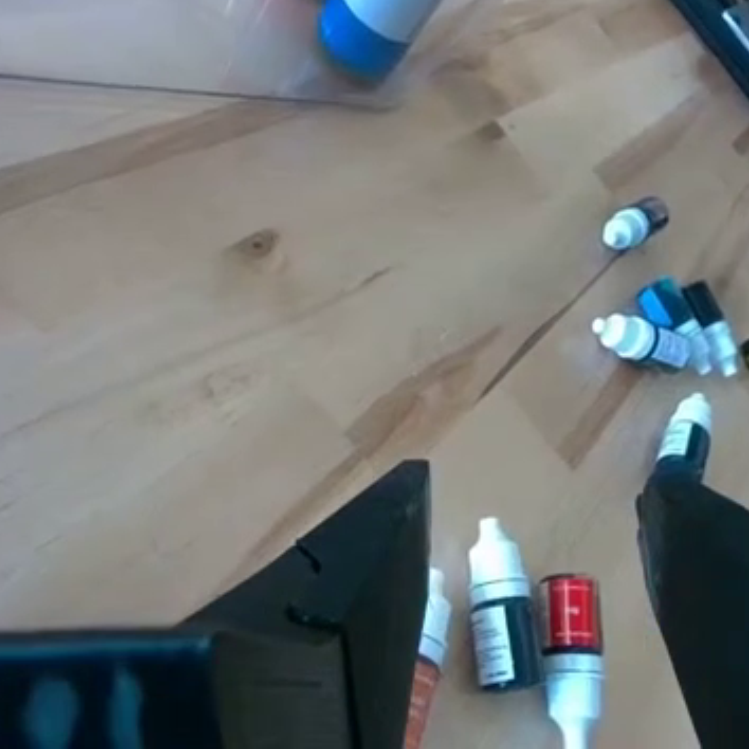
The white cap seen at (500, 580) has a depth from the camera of 21.1cm.
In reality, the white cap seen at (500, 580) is 1.6cm wide.
